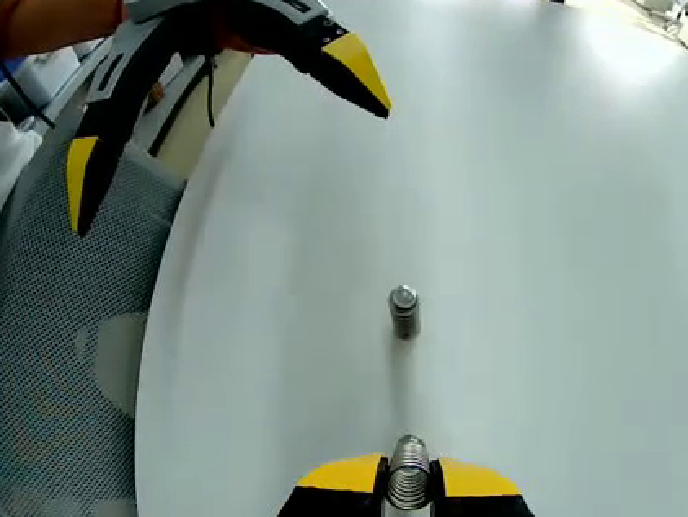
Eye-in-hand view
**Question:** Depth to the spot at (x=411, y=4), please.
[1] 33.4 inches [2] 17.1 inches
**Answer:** 2

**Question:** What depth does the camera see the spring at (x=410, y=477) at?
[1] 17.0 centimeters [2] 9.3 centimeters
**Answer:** 2

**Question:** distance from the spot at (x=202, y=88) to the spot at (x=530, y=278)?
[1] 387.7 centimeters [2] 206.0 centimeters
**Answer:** 2

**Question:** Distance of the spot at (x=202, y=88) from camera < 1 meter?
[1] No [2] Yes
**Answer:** 1

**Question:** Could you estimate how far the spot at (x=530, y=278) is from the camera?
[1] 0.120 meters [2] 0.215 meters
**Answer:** 2

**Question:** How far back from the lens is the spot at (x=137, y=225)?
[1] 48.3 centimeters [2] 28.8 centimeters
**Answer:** 2

